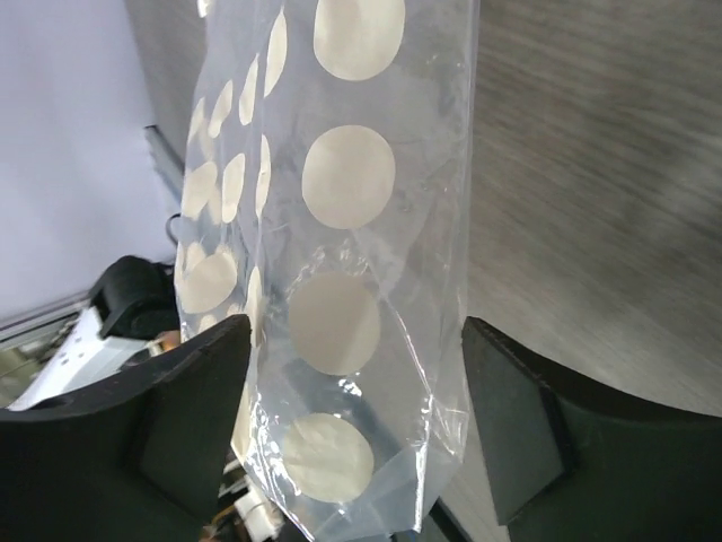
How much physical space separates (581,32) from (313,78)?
75 mm

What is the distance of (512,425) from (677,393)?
0.242ft

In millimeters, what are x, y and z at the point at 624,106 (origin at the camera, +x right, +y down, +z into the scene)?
(70, -44, 117)

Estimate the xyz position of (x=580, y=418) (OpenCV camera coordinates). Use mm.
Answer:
(34, 23, 68)

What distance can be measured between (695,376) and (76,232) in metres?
0.821

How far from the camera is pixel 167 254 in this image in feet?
2.781

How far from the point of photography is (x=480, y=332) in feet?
0.412

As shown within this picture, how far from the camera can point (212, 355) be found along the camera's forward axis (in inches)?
4.33

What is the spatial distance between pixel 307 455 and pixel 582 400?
7.9 cm

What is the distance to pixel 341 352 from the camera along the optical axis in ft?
0.399

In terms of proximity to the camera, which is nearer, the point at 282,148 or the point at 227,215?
the point at 282,148

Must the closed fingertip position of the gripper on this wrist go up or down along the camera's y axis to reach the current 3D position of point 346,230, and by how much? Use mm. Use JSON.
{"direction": "up", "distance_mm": 29}

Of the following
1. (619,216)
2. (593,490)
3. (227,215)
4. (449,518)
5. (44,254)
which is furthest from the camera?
(44,254)

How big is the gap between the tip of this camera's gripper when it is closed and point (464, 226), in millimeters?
66

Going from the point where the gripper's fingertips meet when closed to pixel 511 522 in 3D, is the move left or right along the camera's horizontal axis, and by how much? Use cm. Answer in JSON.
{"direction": "right", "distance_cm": 3.7}

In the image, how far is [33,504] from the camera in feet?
0.183

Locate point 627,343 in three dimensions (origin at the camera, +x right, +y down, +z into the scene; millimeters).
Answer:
(86, 24, 142)

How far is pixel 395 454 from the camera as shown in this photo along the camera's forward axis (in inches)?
4.83

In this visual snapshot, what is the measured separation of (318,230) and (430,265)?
0.107 feet

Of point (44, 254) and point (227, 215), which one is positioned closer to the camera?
point (227, 215)

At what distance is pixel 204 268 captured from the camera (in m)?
0.183

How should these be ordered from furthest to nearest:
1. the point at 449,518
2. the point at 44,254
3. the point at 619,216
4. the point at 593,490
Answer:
the point at 44,254, the point at 449,518, the point at 619,216, the point at 593,490

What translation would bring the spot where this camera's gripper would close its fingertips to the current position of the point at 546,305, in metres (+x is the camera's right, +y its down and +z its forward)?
(0.071, -0.005, 0.015)

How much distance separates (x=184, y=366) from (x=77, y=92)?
0.669m

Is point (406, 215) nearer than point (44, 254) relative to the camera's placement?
Yes

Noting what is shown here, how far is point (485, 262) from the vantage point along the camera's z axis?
18.3cm

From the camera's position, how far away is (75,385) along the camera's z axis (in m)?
0.485
